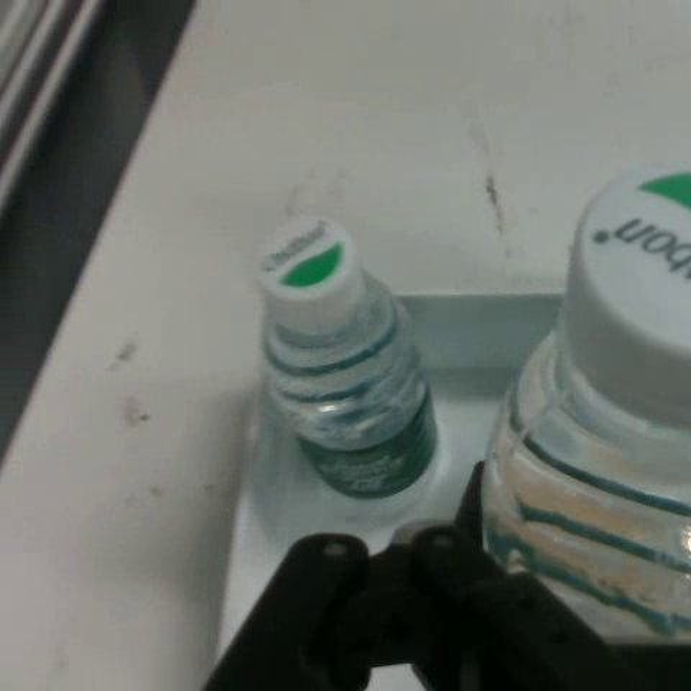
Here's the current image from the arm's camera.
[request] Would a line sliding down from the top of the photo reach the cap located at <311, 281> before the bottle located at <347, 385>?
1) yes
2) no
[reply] 1
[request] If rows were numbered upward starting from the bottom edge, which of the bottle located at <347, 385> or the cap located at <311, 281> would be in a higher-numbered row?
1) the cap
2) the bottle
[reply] 1
